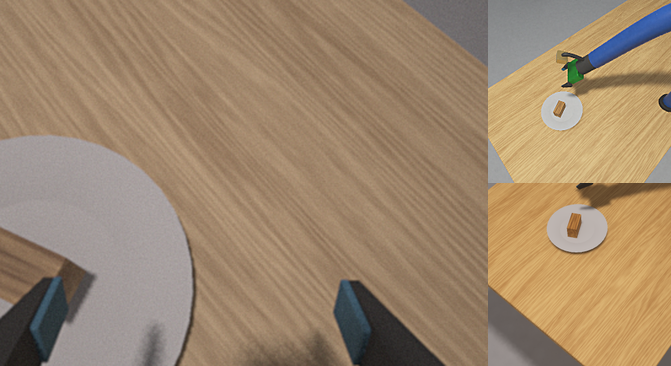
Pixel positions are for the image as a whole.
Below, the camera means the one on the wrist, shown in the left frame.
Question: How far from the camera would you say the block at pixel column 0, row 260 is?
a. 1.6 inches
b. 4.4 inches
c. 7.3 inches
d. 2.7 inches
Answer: c

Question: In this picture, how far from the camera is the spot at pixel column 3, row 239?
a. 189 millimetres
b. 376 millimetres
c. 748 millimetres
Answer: a

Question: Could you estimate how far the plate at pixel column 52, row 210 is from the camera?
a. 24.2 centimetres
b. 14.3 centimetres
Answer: a

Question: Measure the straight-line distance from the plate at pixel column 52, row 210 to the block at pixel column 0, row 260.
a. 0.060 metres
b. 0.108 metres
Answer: a

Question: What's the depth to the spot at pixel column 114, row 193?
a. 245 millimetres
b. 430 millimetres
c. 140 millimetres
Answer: a

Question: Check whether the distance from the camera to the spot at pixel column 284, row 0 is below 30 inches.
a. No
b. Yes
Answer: b

